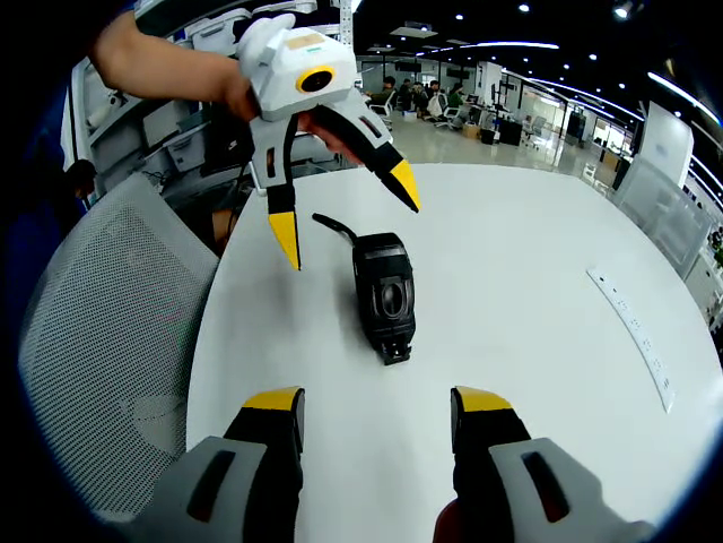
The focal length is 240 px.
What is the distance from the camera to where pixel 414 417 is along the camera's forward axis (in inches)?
6.65

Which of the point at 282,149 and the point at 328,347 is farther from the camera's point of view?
the point at 328,347

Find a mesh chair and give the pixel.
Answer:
(92,375)

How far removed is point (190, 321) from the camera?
0.251 meters

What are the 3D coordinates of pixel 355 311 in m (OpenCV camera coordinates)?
(-0.015, 0.035, 0.248)

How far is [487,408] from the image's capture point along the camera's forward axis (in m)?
0.078

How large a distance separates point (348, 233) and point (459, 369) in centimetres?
23.3

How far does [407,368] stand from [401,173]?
17.0 centimetres

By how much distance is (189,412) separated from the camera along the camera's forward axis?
159 millimetres

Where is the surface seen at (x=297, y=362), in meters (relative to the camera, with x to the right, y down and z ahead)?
(-0.068, 0.080, 0.208)

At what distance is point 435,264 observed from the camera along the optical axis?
29.4 cm

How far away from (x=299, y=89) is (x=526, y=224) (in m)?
0.410

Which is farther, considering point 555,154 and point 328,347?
point 555,154

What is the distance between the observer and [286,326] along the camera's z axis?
0.777 ft

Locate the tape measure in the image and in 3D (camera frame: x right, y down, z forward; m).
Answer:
(384,294), at (0.011, 0.013, 0.187)

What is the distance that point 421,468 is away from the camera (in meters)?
0.138

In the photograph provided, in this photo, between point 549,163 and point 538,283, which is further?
point 549,163

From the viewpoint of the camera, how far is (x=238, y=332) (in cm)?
23.1

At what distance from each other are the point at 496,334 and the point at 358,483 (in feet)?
0.624
